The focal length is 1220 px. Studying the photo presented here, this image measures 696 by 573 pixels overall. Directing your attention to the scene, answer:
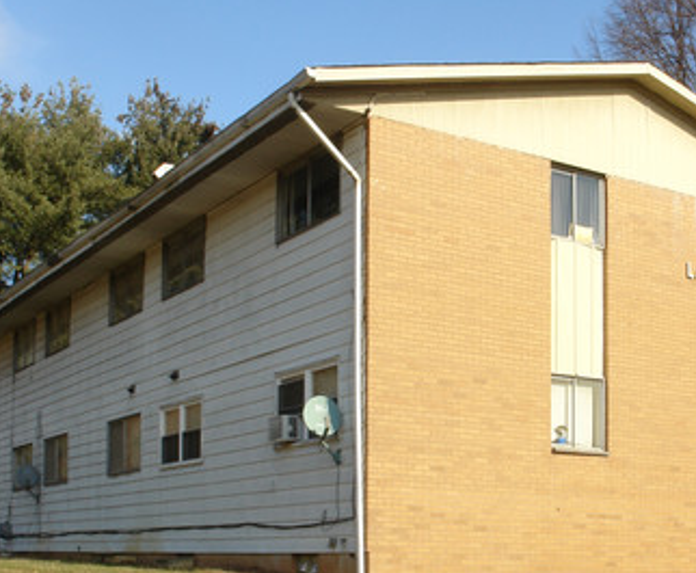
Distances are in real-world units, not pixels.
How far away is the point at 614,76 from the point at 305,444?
6.76 m

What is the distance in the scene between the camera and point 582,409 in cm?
1617

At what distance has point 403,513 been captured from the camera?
1422 centimetres

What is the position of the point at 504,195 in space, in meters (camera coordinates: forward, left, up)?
(15.91, -2.04, 1.18)

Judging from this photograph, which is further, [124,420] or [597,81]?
[124,420]

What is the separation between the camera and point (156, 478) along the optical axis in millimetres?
20008

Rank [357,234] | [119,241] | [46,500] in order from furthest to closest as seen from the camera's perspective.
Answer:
[46,500] → [119,241] → [357,234]

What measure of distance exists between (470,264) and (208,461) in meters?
5.38

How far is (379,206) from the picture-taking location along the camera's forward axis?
48.7 ft

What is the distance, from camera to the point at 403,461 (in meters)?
14.3

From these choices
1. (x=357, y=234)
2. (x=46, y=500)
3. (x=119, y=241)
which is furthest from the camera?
(x=46, y=500)

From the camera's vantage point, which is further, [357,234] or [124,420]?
[124,420]

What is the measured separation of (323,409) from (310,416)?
7.0 inches

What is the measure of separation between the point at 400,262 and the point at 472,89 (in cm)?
260

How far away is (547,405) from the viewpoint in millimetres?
15690

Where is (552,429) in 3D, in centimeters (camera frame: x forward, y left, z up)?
(1570, -266, -186)

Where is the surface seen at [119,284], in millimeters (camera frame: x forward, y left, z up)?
(22504, 4103, 21)

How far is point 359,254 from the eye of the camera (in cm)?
1464

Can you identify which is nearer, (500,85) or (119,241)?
(500,85)

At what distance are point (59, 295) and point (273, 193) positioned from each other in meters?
9.33

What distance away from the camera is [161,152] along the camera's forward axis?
4352 cm

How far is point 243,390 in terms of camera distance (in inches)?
682

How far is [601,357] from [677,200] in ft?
9.97
